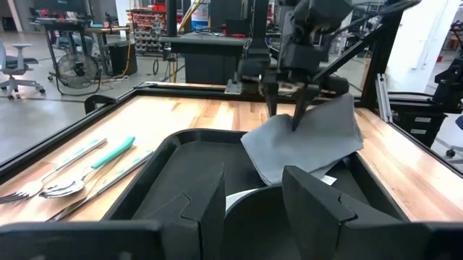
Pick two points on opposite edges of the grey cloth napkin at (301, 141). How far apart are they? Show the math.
True size ≈ 19.6 cm
Endpoints: (250, 157), (357, 124)
Apparent size = √((357 − 250)² + (157 − 124)²) = 112 px
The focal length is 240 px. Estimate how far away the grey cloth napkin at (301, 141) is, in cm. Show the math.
Depth = focal length × true size / apparent size = 240 × 19.6 / 112 = 42.0 cm
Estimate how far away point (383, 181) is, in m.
0.407
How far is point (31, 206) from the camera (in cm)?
31.1
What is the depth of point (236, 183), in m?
0.376
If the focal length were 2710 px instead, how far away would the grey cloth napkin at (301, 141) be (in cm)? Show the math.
Depth = focal length × true size / apparent size = 2710 × 19.6 / 112 = 474.3 cm
